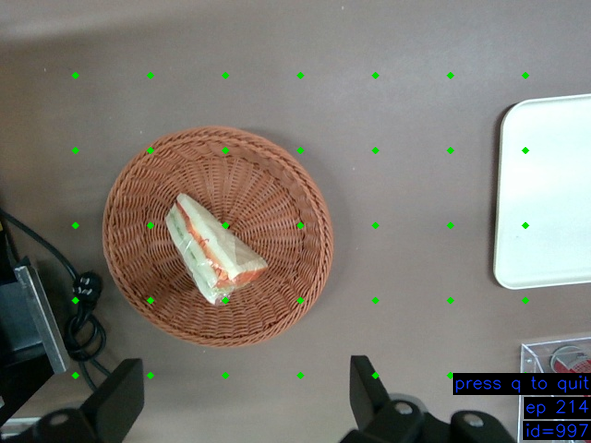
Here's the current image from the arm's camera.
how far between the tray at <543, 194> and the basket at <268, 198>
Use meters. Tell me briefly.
They're about 0.383 m apart.
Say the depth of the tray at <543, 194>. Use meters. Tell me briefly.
It's about 0.497 m away.
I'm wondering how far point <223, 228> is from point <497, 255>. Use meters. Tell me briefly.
They're about 0.392 m apart.
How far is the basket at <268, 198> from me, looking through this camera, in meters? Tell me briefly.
Somewhere near 0.485 m.
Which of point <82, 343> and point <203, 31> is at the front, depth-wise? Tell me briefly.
It looks like point <203, 31> is nearer.
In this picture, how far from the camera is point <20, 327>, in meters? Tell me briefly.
Depth: 0.467 m.
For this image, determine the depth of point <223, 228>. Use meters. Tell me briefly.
Somewhere near 0.460 m.
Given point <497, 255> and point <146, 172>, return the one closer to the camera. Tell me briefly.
That's point <146, 172>.
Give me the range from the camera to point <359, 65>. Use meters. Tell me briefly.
Estimated at 0.454 m.
